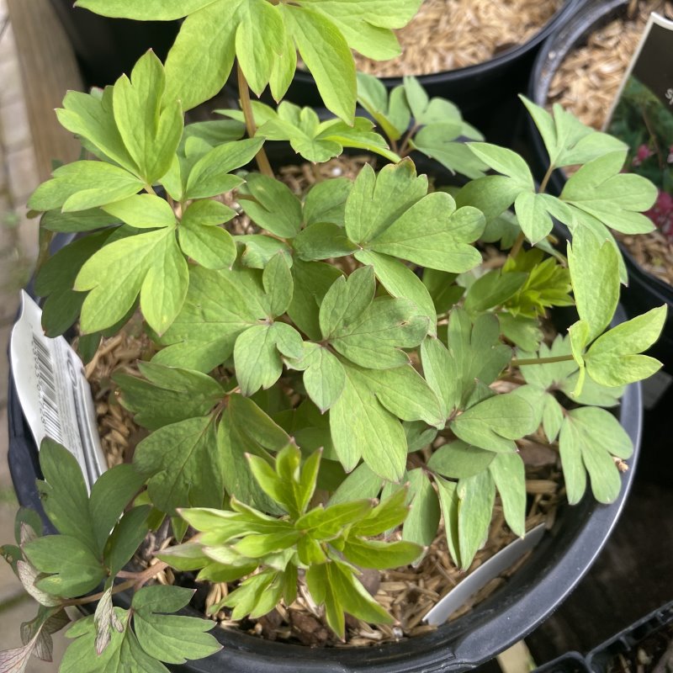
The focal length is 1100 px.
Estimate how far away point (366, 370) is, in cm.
33.8
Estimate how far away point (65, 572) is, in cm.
34.2
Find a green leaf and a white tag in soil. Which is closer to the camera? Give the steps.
Green leaf: pixel (148, 117), depth ≈ 32.7 cm
White tag in soil: pixel (55, 391), depth ≈ 39.2 cm
Compare the depths: 32.7 < 39.2
Answer: green leaf
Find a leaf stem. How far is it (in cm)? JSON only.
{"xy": [251, 121], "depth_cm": 36.9}
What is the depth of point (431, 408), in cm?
33.7
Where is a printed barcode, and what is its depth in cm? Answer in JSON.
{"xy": [47, 391], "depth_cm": 38.5}
